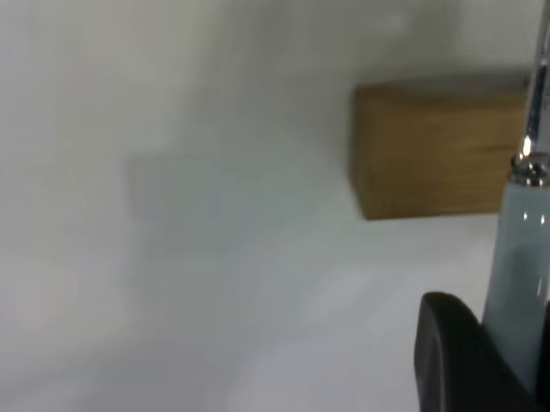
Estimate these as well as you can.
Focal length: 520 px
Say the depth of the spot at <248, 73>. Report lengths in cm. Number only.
16
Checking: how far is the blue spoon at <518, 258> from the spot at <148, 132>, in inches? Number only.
4
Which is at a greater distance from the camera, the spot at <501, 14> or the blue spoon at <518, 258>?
spot at <501, 14>
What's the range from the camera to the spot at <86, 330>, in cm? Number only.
20
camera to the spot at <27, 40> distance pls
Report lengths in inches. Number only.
6
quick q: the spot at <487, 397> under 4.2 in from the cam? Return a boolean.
True
